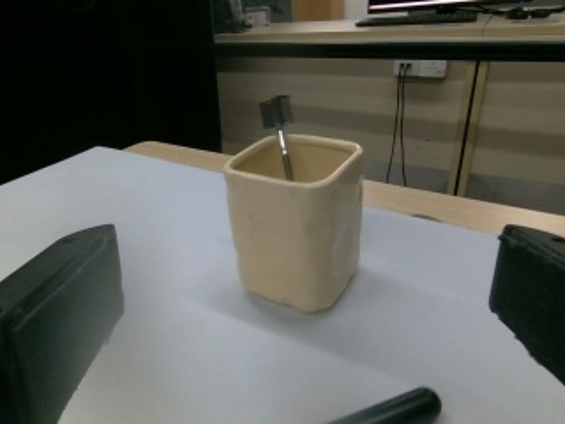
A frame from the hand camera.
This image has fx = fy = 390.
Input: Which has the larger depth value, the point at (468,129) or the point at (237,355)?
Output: the point at (468,129)
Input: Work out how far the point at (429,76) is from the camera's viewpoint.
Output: It's 1.328 meters away.
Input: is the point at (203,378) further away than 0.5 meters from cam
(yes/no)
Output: no
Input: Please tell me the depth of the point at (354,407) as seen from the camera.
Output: 0.222 meters.
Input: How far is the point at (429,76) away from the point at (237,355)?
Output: About 1.322 meters.
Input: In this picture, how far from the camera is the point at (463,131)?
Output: Close to 1.376 meters.
